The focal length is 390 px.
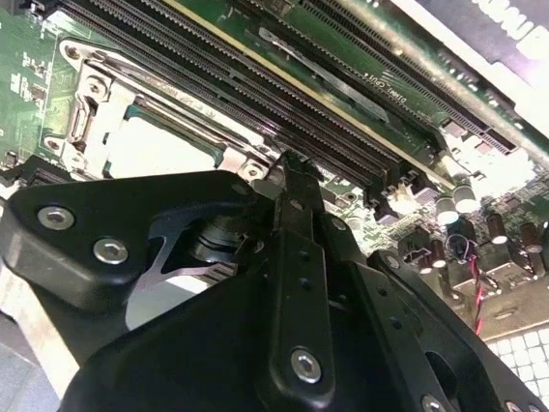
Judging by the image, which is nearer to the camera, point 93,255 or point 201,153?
point 93,255

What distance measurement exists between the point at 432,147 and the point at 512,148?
0.084 ft

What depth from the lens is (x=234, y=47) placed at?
0.126 meters

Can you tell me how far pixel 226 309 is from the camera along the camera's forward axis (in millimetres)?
75

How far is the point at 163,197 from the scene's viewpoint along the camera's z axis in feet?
0.297

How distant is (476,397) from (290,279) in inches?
1.87

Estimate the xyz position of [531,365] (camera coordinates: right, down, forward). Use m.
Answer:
(0.104, 0.065, 0.158)

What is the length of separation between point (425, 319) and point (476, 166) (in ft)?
0.255

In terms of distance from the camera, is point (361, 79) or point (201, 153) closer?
point (361, 79)

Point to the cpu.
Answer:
[167,144]

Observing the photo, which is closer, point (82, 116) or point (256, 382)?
point (256, 382)

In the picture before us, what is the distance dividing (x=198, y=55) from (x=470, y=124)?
94 mm

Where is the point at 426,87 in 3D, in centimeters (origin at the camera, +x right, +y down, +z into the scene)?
(4.7, -3.7, 11.9)

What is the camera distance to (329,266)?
0.106m

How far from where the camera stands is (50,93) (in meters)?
0.154

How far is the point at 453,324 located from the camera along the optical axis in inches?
3.95

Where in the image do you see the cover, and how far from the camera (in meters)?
[86,111], 0.152 meters

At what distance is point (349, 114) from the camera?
136 millimetres

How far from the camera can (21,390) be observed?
6.93 inches
